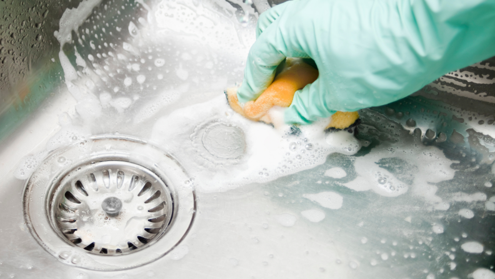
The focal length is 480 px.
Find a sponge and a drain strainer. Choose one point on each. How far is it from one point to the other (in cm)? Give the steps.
Sponge: pixel (285, 96), depth ≈ 33.1 cm
Drain strainer: pixel (109, 204), depth ≈ 30.9 cm
Offset in the image plane ≈ 13.5 cm
Depth offset = 33.1 - 30.9 = 2.2 cm
Total distance = √(offset in the image plane² + depth offset²) = √(13.5² + 2.2²) = 13.7 cm
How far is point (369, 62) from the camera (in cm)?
28.1
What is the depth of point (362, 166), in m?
0.34
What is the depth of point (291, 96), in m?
0.33
